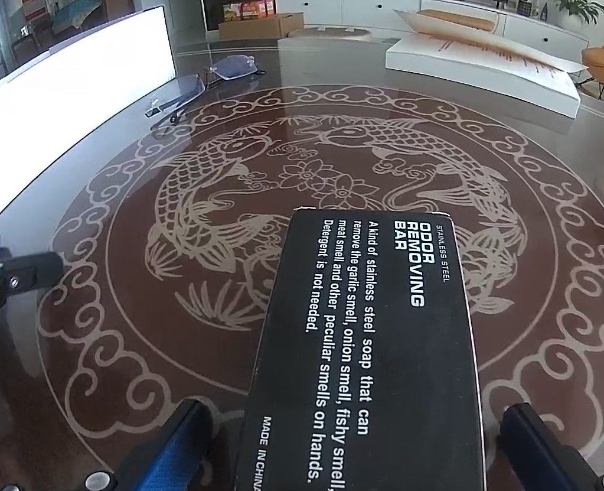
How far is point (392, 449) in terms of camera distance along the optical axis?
7.0cm

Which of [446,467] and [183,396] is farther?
[183,396]

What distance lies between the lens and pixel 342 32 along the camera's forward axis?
241.9cm

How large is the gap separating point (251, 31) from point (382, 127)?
9.603 feet

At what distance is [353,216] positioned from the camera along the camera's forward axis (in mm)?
128

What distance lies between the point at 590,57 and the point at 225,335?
2.131m

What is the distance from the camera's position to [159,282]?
0.541ft

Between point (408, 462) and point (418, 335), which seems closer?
point (408, 462)

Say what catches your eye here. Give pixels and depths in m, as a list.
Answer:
- black box (368,363): 0.088 m
- flat white box (483,65): 0.304 m

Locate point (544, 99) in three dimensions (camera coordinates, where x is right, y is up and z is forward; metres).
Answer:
(0.232, 0.159, 0.286)

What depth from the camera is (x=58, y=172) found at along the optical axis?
282 millimetres

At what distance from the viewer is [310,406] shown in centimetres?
8.1

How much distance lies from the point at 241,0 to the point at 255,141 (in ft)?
10.629

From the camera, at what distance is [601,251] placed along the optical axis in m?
0.152

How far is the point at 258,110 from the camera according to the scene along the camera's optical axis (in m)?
0.292

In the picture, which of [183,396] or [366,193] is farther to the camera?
[366,193]

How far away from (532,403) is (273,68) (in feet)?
1.299

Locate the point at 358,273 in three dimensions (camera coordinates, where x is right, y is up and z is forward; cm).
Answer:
(1.7, -0.8, 11.0)
